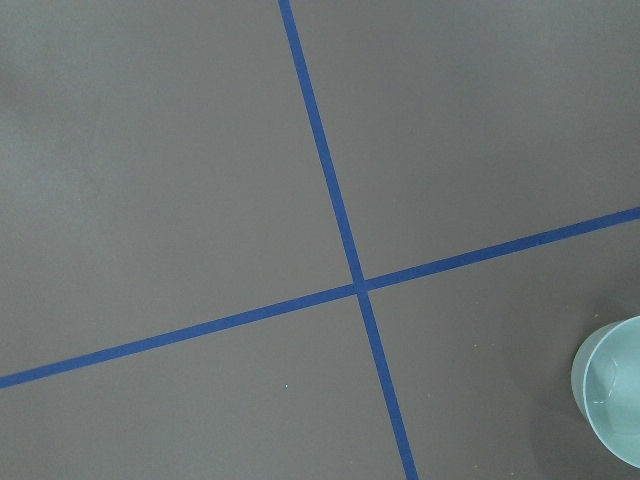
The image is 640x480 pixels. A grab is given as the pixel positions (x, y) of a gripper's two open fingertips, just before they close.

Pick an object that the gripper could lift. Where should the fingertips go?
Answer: [[555, 359], [590, 368]]

